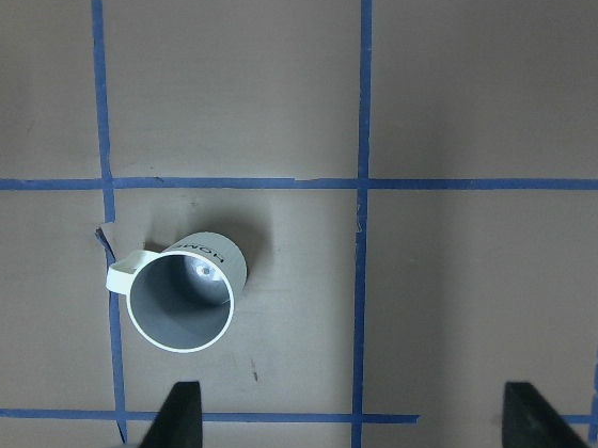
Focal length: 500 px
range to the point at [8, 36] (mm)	450
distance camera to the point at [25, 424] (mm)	540
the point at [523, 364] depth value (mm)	501
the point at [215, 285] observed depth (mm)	494
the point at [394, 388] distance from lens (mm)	513
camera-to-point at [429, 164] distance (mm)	458
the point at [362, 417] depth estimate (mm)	520
